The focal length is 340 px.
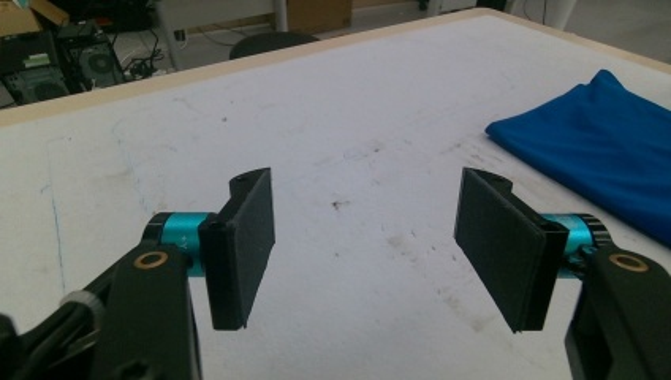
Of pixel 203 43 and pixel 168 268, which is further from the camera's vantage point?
pixel 203 43

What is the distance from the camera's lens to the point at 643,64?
0.496 m

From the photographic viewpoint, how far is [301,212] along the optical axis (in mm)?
242

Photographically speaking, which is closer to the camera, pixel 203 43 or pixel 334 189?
pixel 334 189

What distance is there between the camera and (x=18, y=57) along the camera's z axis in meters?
1.211

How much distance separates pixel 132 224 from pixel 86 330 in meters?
0.185

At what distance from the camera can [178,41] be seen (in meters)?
2.035

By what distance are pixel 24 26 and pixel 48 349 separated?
1.929 m

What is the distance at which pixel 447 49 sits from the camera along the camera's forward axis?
50.7cm

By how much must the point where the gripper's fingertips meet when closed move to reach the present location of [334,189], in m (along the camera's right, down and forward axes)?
(-0.010, -0.006, 0.149)

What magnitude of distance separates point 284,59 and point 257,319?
1.185ft

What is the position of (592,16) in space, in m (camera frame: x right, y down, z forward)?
(2.006, -1.336, 2.636)

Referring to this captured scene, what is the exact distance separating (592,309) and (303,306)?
144mm

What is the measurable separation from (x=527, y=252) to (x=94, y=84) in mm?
1786

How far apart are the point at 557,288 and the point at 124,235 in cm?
27.1

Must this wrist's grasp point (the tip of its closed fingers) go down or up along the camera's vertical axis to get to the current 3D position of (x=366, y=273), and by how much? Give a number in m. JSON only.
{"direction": "down", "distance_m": 0.044}

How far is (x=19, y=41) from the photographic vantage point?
1.314 m

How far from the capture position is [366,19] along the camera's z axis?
2.534m

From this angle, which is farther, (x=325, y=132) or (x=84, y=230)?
(x=325, y=132)

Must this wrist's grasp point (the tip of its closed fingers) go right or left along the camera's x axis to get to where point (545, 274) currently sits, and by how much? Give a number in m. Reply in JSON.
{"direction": "right", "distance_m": 0.035}

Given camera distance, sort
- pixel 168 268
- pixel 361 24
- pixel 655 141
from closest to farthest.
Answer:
pixel 168 268 → pixel 655 141 → pixel 361 24

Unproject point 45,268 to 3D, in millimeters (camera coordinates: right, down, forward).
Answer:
(-169, 46, 198)

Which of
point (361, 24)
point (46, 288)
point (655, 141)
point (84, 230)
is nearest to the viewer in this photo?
point (46, 288)

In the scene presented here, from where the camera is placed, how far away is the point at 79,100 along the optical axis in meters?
0.350

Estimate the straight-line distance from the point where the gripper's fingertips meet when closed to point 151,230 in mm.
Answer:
63

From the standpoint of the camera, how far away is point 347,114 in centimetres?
34.7

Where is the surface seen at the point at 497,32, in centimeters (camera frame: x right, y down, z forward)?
(28.3, -27.1, 58.9)
